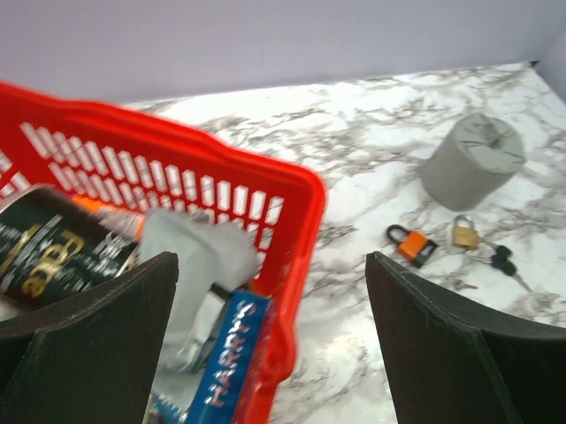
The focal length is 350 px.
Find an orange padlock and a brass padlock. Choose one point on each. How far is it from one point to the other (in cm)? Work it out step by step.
Orange padlock: at (417, 247), depth ≈ 49.6 cm
Brass padlock: at (464, 234), depth ≈ 52.8 cm
Offset across the image ≈ 8.6 cm
Depth offset = 52.8 − 49.6 = 3.2 cm
Straight-line distance = √(offset across the image² + depth offset²) = √(8.6² + 3.2²) = 9.2 cm
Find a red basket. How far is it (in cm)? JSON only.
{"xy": [134, 161], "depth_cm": 31.0}
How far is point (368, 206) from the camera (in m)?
0.551
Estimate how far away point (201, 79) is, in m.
0.623
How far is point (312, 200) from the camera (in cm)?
25.7
